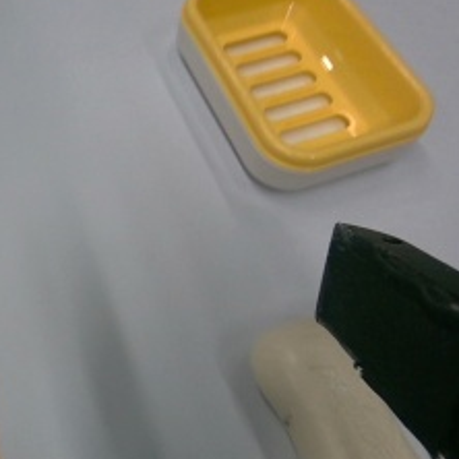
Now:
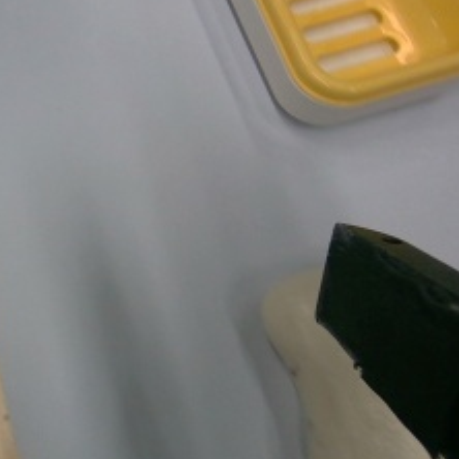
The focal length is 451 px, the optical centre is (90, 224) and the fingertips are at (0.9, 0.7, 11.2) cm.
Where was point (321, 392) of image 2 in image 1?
[315, 439]
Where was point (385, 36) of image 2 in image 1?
[336, 114]
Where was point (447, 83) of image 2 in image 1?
[394, 151]
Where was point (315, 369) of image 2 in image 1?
[306, 415]
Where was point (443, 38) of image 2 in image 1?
[385, 114]
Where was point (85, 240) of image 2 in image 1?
[78, 299]
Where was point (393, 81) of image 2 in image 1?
[347, 149]
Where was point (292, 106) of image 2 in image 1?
[262, 174]
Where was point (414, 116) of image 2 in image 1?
[372, 181]
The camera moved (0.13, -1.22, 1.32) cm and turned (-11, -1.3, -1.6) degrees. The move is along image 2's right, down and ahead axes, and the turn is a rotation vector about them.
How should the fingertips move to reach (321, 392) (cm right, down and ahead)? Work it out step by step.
In image 1: (315, 439)
Lens distortion: small
With the camera's turn undone = (315, 439) rotated by (11, 1.3, 1.6) degrees = (307, 348)
Disparity in y = 348 - 392 = -44 px
Pixels from centre = 348 - 224 = 124 px
Depth = (focal length * move down - pixels from centre * move ahead) / disparity = (451 * (-1.22) - 124 * 1.32) / (-44) = (-550.22 - 163.68) / (-44) = -713.9 / (-44) = 16.2 cm
Right of the camera = (x - centre x) * depth / focal length = (321 - 90) * 16.2 / 451 = 8.3 cm
Down from the camera = (y - centre y) * depth / focal length = (392 - 224) * 16.2 / 451 = 6.0 cm
Offset = (right, down, depth) - fingertips = (8.3, 6.0, 16.2) - (0.9, 0.7, 11.2) = (7.4, 5.3, 5.0) cm
Is that point where the fingertips would close? no
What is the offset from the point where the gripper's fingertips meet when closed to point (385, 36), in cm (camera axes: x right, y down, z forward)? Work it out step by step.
In image 1: (336, 114)
Lens distortion: small, but the point shifts too little to triangulate reliably
Estimated depth: about 22.0 cm
Right of the camera: about 14.6 cm
Down from the camera: about -9.3 cm
Offset = (right, down, depth) - fingertips = (14.6, -9.3, 22.0) - (0.9, 0.7, 11.2) = (13.7, -10.0, 10.8) cm
Is that point where the fingertips would close? no
